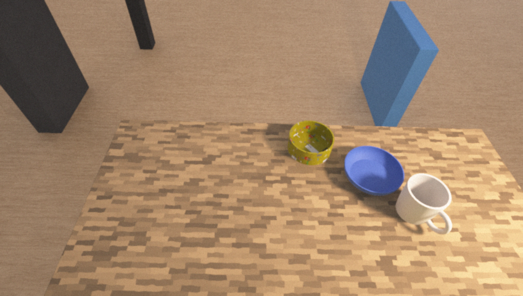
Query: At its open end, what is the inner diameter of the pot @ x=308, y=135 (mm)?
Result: 100 mm
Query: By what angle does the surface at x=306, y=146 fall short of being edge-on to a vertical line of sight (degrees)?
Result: 90°
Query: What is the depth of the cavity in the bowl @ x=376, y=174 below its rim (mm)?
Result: 28 mm
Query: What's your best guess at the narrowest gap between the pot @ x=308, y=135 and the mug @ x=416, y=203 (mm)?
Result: 170 mm
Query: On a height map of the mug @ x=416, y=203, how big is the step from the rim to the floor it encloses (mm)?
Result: 76 mm
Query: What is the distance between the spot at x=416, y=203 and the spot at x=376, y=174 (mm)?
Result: 133 mm
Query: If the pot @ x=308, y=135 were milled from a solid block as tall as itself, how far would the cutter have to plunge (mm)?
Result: 41 mm
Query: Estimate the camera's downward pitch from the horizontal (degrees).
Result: 50°
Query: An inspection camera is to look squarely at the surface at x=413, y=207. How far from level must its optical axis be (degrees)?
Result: 3°
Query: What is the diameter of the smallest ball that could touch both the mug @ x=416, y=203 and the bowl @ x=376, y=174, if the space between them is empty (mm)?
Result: 8 mm
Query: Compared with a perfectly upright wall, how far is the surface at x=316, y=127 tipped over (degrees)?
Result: 0°
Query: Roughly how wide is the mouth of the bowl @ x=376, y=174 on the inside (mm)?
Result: 126 mm
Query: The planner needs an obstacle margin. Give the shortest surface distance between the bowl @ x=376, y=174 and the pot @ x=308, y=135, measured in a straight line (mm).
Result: 37 mm
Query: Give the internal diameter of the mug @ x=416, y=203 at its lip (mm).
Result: 73 mm
